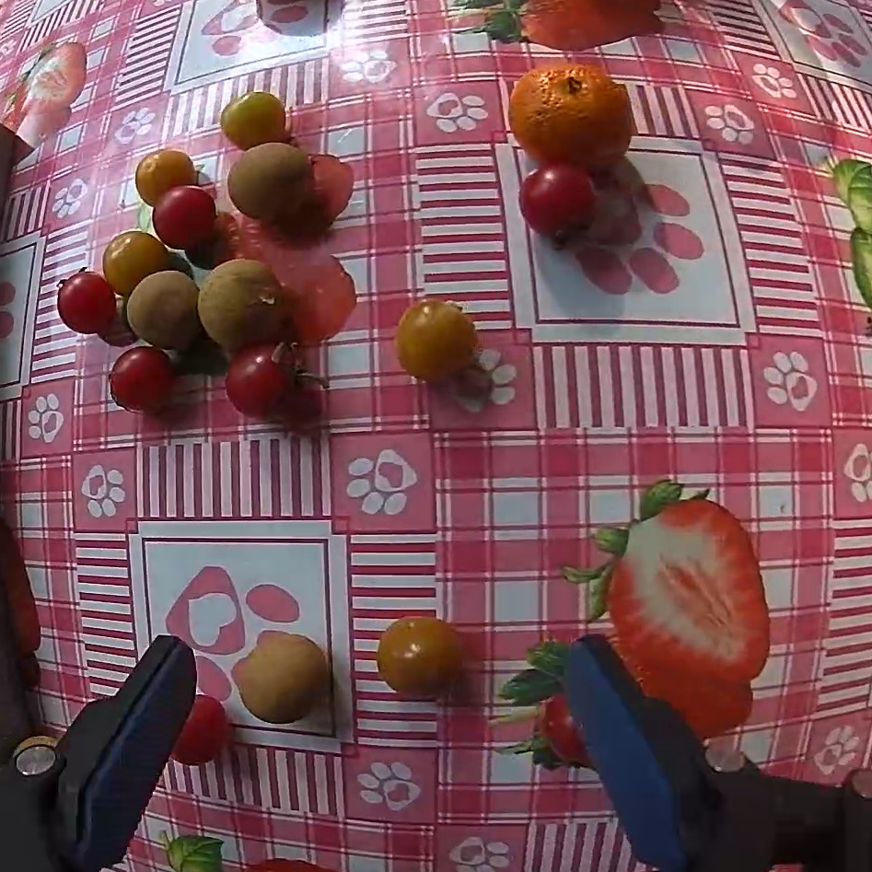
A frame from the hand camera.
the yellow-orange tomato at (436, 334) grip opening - 2.1 cm
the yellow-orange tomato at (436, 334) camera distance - 13.7 cm
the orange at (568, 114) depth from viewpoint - 12.0 cm
